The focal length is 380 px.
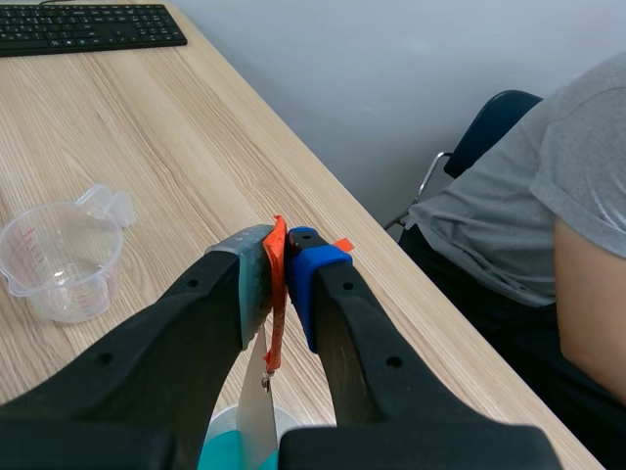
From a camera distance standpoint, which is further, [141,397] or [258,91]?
[258,91]

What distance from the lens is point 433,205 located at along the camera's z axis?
0.802 m

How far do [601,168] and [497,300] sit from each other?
346 mm

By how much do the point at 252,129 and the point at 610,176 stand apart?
1.615 feet

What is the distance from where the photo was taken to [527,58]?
0.787m

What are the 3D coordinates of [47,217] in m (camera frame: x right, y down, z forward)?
(-0.247, -0.014, 0.344)

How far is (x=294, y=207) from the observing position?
0.534m

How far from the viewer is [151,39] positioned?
655 mm

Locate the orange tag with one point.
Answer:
[276,313]

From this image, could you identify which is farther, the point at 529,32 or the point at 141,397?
the point at 529,32

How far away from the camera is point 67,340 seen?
1.167ft

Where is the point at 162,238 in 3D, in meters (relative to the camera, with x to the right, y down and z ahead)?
(-0.184, 0.007, 0.449)

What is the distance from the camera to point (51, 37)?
58.3 cm

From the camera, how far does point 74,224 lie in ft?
1.199

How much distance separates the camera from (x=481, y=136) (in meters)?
0.802

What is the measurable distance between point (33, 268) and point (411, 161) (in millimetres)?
867

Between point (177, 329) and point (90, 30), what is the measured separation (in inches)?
28.94

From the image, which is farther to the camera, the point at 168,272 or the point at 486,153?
the point at 486,153
